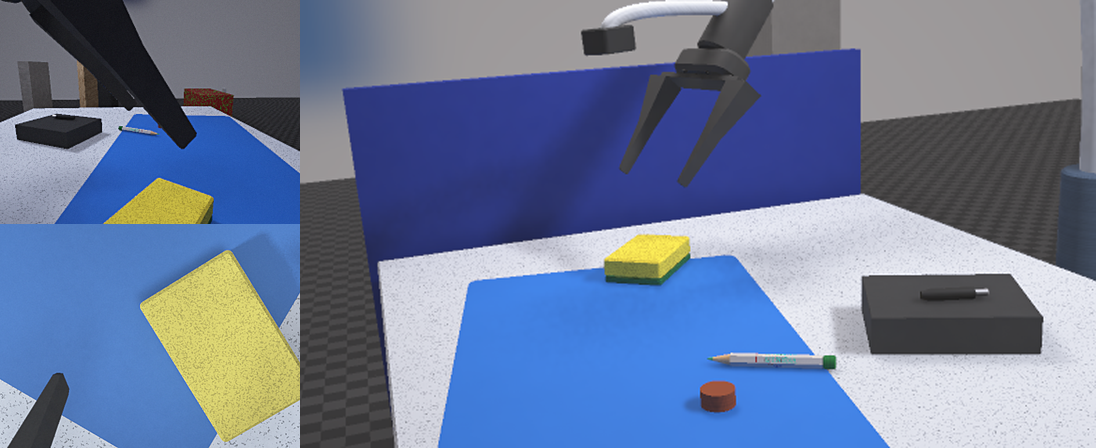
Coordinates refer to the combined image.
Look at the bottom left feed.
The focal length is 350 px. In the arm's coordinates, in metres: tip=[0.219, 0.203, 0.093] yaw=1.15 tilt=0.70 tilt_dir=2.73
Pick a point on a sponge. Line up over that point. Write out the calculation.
Sponge: at (227, 346)
Spot straight below the gripper: (205, 348)
Offset right in the picture ≈ 0.012 m
Offset up in the picture ≈ 0.001 m
Picture right, in the arm's axes = (cos(yaw), sin(yaw)) = (cos(1.15), sin(1.15)) = (0.408, 0.913)
Picture up, in the arm's axes = (-sin(yaw), cos(yaw)) = (-0.913, 0.408)
Move = offset right × picture right + offset up × picture up = 0.012 × (0.408, 0.913) + 0.001 × (-0.913, 0.408) = (0.004, 0.011) m
New position = tip + move = (0.219, 0.203) + (0.004, 0.011) = (0.223, 0.214) m
Distance to move = √(0.004² + 0.011²) = 0.012 m
Lined up before the move (within 0.02 m)? 0.012 < 0.02, so yes
